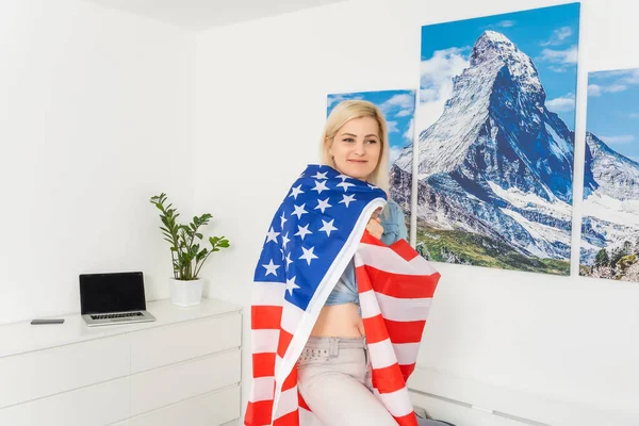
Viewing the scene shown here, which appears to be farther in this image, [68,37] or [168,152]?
[168,152]

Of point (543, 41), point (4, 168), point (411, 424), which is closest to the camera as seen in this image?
point (411, 424)

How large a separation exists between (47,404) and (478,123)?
7.52ft

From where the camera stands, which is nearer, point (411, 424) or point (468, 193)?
point (411, 424)

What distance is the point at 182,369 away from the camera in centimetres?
296

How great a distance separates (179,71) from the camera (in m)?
3.43

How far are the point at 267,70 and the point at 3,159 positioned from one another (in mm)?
1464

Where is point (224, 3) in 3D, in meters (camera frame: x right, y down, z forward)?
(-0.52, -1.14, 2.93)

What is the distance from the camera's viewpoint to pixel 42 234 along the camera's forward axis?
2783 millimetres

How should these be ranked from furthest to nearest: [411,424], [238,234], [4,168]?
[238,234], [4,168], [411,424]

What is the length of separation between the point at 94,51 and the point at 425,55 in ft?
5.92

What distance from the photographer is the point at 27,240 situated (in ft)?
8.94

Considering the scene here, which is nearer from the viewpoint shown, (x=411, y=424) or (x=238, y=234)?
(x=411, y=424)

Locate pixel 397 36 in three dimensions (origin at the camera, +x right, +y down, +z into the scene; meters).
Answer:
(0.38, -0.86, 2.62)

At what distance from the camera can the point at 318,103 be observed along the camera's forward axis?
2.94 m

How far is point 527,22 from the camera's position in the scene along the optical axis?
224cm

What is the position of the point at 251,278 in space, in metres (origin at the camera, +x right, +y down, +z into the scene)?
(-0.40, 0.39, 3.23)

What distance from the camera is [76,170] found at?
292 centimetres

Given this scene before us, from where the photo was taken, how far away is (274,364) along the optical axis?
198 centimetres

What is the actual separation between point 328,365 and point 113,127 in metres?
2.03

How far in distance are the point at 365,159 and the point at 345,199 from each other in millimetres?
213

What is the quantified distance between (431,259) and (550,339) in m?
0.60

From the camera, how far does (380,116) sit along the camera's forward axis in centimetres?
201
